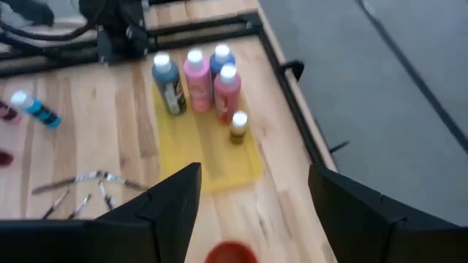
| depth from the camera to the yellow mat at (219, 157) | 51.9 centimeters |
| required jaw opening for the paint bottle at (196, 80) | 4.5 centimeters |
